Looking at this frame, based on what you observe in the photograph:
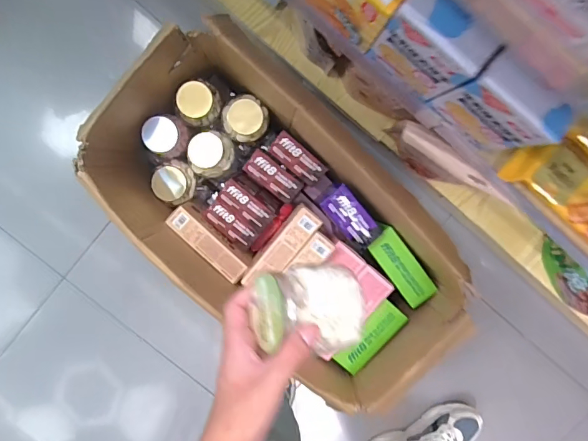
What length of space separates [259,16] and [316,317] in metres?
0.69

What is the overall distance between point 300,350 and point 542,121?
30.0 cm

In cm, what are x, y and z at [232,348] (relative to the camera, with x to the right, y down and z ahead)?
(-5.5, 11.4, 39.4)

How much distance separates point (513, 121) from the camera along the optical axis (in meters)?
0.43

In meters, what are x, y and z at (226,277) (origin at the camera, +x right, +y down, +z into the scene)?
(-0.120, 0.101, 0.782)

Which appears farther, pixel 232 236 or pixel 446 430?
pixel 446 430

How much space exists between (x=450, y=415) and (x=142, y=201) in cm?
84.7

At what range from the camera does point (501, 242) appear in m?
0.94

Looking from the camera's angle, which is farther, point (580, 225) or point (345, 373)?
point (345, 373)

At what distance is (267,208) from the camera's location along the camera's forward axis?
791mm

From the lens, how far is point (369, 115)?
0.89 metres

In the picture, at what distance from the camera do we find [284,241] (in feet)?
2.36

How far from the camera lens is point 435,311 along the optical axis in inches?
29.24

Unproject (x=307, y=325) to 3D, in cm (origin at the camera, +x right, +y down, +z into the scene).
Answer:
(1.1, 9.1, 38.6)

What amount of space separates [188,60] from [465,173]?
47.3 centimetres

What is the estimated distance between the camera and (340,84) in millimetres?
889

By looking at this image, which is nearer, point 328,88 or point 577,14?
point 577,14

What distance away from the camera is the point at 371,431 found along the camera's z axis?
1.10m

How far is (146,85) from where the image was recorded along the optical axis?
67.4 cm

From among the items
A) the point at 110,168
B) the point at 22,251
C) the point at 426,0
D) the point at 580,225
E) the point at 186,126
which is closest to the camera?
the point at 426,0

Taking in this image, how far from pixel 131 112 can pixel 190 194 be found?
0.614ft

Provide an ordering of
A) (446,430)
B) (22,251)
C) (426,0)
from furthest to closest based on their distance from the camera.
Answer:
(22,251)
(446,430)
(426,0)

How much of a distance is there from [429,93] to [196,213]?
0.46 metres
